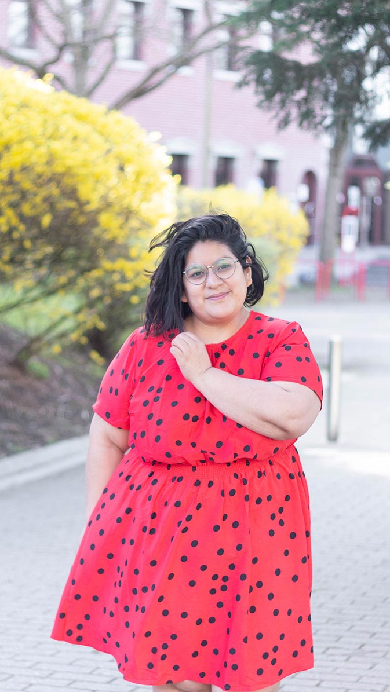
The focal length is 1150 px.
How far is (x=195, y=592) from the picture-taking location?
290 cm

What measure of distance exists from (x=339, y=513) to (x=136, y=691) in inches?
136

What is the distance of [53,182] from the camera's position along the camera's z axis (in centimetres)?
979

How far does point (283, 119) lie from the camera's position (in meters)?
6.34

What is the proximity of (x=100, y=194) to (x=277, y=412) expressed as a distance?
759 centimetres

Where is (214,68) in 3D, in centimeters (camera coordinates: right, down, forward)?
(46, -664, 2776)

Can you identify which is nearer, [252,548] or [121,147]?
[252,548]

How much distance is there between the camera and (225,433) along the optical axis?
2926mm

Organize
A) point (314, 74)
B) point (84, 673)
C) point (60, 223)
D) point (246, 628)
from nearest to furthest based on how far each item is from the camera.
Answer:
point (246, 628) → point (84, 673) → point (314, 74) → point (60, 223)

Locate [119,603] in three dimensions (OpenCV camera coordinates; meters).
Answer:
(-0.20, 0.67, 3.00)

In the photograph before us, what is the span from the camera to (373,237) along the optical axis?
45700 mm

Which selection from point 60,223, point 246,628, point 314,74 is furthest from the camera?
point 60,223

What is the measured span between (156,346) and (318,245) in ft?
117

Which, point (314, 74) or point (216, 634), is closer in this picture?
point (216, 634)

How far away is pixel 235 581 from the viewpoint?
2900 mm

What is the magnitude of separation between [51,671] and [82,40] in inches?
611

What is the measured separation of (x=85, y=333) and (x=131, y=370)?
1036 cm

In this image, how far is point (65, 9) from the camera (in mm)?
18234

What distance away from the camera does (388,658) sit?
16.0 ft

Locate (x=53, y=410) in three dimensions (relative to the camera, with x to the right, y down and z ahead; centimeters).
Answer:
(-139, 63, 1137)

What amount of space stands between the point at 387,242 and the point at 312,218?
27.9ft

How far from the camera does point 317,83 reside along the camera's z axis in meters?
6.18

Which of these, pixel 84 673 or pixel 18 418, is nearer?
pixel 84 673
